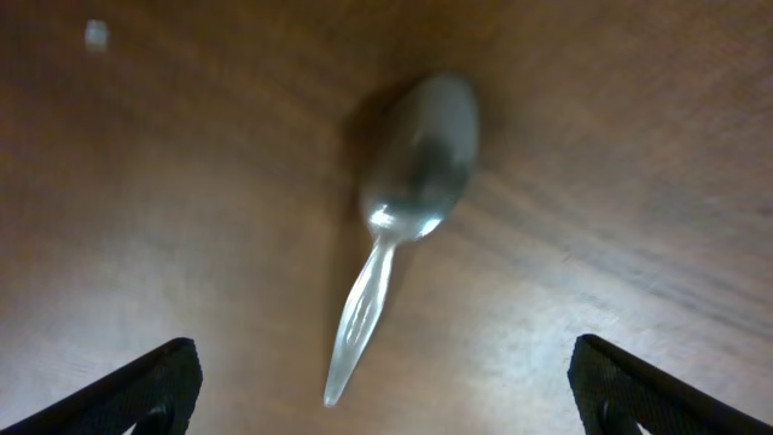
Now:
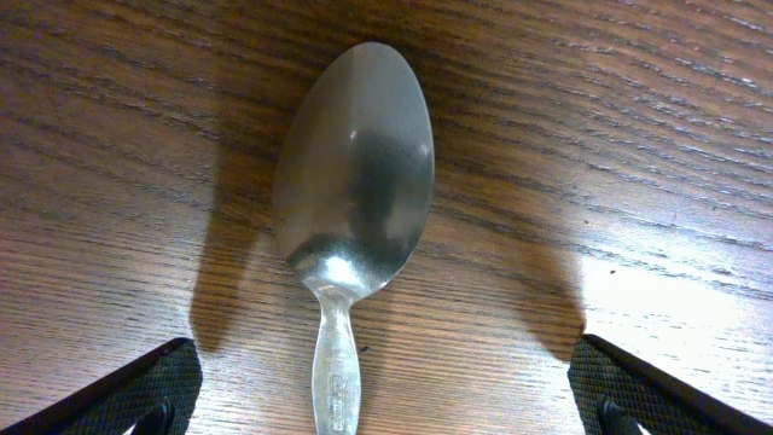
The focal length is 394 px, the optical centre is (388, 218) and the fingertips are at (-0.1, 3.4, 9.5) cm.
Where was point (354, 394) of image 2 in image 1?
[374, 315]
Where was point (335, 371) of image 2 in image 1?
[367, 296]
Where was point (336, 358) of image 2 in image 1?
[372, 283]
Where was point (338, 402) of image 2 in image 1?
[360, 320]
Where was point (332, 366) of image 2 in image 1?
[367, 291]
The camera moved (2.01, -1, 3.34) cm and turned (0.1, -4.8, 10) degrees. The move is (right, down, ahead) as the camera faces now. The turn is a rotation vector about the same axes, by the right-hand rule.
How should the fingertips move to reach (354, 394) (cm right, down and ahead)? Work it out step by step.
Match in image 1: (374, 315)
Lens distortion: small
With the camera's turn undone = (374, 315) rotated by (-0.1, 4.8, -10) degrees = (424, 314)
Shift in y = 314 − 394 = -80 px
Pixels from centre = 314 − 218 = 96 px
Depth = (focal length × move down − pixels from centre × move ahead) ÷ shift = (394 × (-1) − 96 × 3.34) ÷ (-80) = (-394 − 320.64) ÷ (-80) = -714.64 ÷ (-80) = 8.9 cm
Right of the camera = (x − centre x) × depth ÷ focal length = (354 − 388) × 8.9 ÷ 394 = -0.8 cm
Down from the camera = (y − centre y) × depth ÷ focal length = (394 − 218) × 8.9 ÷ 394 = 4.0 cm
From the fingertips = (right, down, depth) − fingertips = (-0.8, 4.0, 8.9) − (-0.1, 3.4, 9.5) = (-0.7, 0.6, -0.6) cm
Between the fingers? yes
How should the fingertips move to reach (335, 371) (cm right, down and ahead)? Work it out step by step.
Match in image 1: (367, 296)
Lens distortion: small
With the camera's turn undone = (367, 296) rotated by (-0.1, 4.8, -10) degrees = (414, 296)
Shift in x = 414 − 335 = 79 px
Pixels from centre = 414 − 388 = 26 px
Depth = (focal length × move right − pixels from centre × move ahead) ÷ shift = (394 × 2.01 − 26 × 3.34) ÷ 79 = (791.94 − 86.84) ÷ 79 = 705.1 ÷ 79 = 8.9 cm
Right of the camera = (x − centre x) × depth ÷ focal length = (335 − 388) × 8.9 ÷ 394 = -1.2 cm
Down from the camera = (y − centre y) × depth ÷ focal length = (371 − 218) × 8.9 ÷ 394 = 3.5 cm
From the fingertips = (right, down, depth) − fingertips = (-1.2, 3.5, 8.9) − (-0.1, 3.4, 9.5) = (-1.1, 0.1, -0.6) cm
Between the fingers? yes
